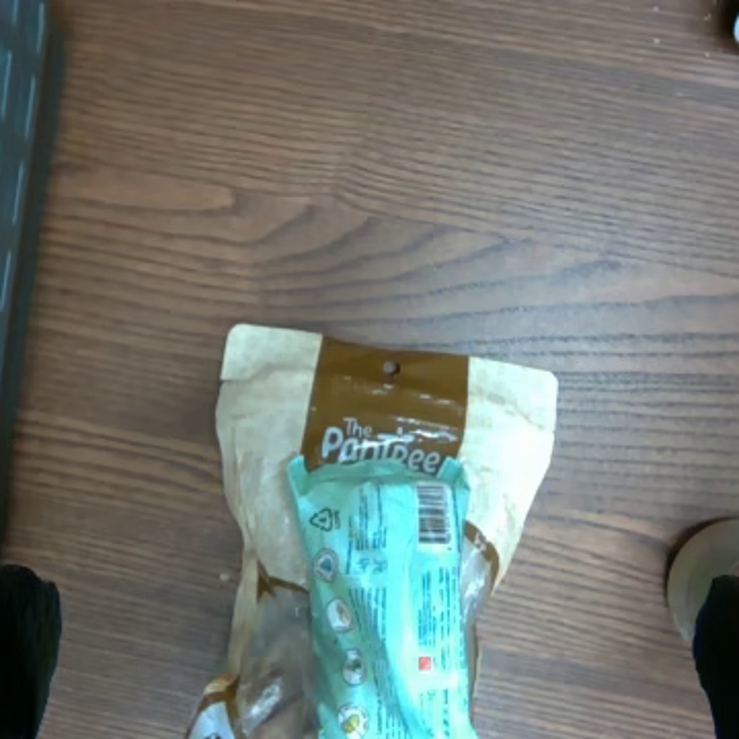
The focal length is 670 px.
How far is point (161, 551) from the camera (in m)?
0.316
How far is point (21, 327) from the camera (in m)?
0.308
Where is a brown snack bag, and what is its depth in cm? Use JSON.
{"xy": [333, 401], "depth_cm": 29.2}
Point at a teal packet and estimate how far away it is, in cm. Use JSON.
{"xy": [382, 512], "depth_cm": 26.6}
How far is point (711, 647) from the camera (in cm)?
9.2
